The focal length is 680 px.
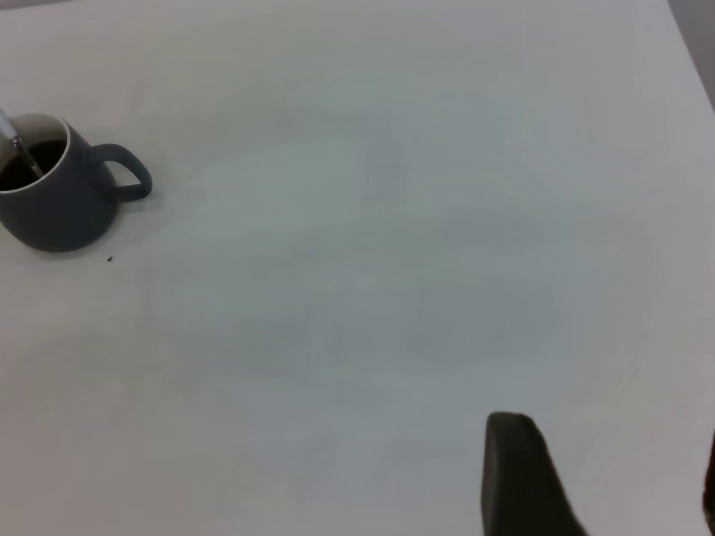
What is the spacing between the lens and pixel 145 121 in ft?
2.049

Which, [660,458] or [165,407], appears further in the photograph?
[165,407]

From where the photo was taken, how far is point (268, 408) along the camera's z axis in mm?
487

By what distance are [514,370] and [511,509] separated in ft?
1.347

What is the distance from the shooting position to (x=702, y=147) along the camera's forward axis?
571mm

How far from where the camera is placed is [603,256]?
1.731 ft

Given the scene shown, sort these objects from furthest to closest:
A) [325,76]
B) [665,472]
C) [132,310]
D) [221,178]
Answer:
[325,76]
[221,178]
[132,310]
[665,472]

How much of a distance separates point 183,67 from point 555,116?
348mm

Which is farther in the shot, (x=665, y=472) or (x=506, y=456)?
(x=665, y=472)

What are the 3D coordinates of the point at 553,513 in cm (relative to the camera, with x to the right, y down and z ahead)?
(2.7, 3.2, 9.1)

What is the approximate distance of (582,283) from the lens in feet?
1.699

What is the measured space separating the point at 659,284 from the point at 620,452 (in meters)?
0.136

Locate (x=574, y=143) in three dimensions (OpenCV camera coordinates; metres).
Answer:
(0.190, -0.111, 0.581)

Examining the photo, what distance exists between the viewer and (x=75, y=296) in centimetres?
54.1

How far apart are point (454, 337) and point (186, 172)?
27.4cm

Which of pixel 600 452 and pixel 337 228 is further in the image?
pixel 337 228

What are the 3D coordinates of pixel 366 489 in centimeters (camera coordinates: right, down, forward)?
(1.0, 14.4, 45.5)

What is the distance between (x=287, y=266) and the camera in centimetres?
54.2

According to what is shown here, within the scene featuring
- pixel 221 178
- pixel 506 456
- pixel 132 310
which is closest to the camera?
pixel 506 456

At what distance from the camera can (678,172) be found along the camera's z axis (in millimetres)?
560

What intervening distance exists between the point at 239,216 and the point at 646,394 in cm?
33.9

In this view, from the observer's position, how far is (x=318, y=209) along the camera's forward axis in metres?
0.566

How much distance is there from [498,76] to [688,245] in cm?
22.3
